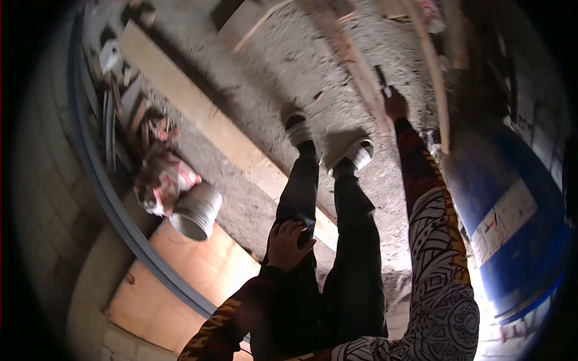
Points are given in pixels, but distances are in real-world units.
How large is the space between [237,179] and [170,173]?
0.439 metres

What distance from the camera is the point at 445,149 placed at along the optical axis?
0.674 metres

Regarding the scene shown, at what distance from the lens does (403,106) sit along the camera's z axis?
389mm

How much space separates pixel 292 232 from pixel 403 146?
1.209ft

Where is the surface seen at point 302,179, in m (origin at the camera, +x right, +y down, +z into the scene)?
(0.028, -0.005, 0.725)

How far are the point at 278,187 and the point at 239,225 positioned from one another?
741 millimetres

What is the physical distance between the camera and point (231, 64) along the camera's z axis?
0.666m

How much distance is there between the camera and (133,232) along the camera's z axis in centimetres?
74.9

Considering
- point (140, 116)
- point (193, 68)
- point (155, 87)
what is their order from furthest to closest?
point (140, 116) → point (155, 87) → point (193, 68)

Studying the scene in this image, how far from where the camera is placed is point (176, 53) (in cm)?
62.7

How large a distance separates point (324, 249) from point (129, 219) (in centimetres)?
153.4

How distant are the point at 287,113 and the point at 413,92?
58.6 cm

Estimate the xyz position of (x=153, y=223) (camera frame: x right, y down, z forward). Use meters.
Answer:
(-0.967, 0.290, 0.964)

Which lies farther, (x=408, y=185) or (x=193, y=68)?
(x=193, y=68)

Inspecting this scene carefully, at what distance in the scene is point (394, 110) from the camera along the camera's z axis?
400mm

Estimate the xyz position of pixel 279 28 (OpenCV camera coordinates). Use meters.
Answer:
(-0.060, -0.613, 0.550)

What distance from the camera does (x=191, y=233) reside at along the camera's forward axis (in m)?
1.085

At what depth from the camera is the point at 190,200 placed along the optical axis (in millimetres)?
1104

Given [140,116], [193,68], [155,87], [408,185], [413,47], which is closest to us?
[408,185]

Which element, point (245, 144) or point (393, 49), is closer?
point (393, 49)

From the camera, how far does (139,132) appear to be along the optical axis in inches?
34.43

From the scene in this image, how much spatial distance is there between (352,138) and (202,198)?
97.9 centimetres

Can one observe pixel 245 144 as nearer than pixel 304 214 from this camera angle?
No
